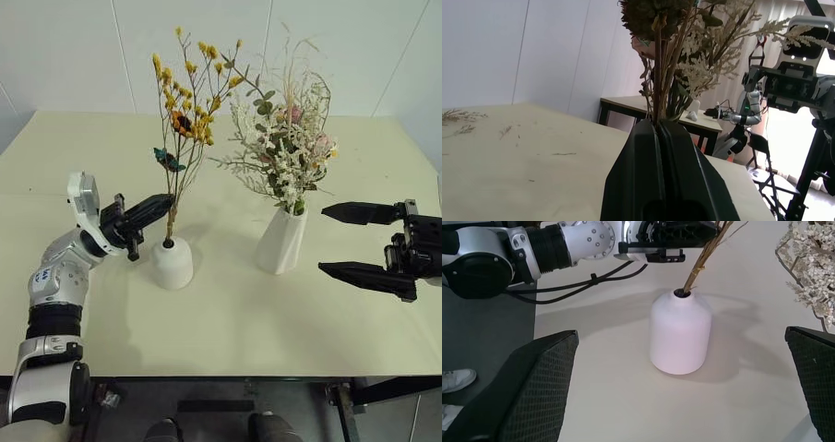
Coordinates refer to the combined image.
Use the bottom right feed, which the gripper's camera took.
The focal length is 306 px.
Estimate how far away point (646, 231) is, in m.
0.365
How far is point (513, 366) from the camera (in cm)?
7.1
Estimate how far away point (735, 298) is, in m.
0.525
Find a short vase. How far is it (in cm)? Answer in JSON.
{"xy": [679, 330], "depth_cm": 34.6}
